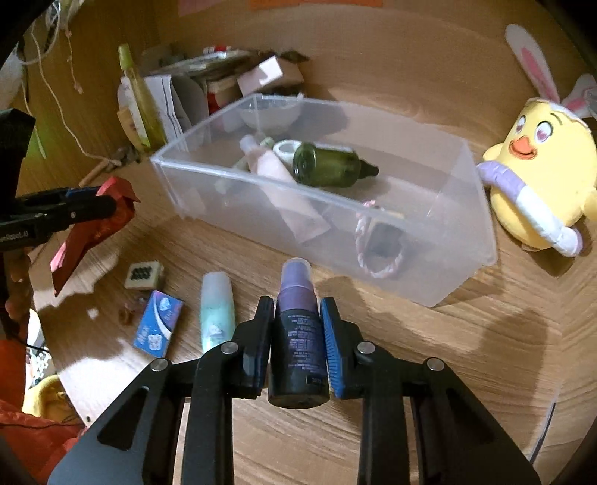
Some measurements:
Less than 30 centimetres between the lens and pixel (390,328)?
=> yes
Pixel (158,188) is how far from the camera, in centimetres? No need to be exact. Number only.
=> 26
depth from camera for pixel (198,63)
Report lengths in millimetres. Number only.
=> 220
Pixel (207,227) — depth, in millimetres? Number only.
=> 215
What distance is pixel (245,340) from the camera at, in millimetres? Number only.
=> 83
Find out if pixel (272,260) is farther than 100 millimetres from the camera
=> yes
